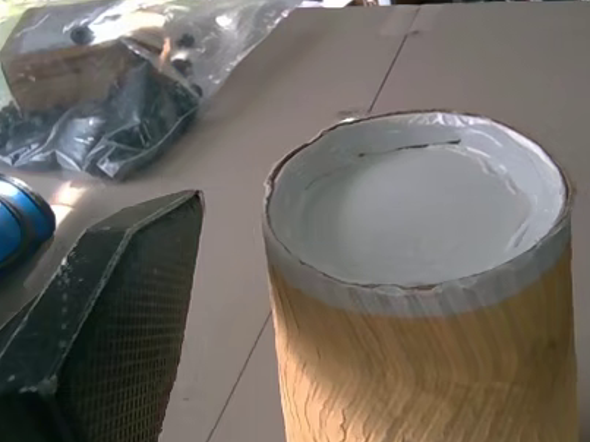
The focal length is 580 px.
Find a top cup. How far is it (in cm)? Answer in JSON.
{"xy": [419, 316], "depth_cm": 8.3}
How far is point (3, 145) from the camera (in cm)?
47.8
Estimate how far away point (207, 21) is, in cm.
61.1
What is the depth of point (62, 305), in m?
0.062
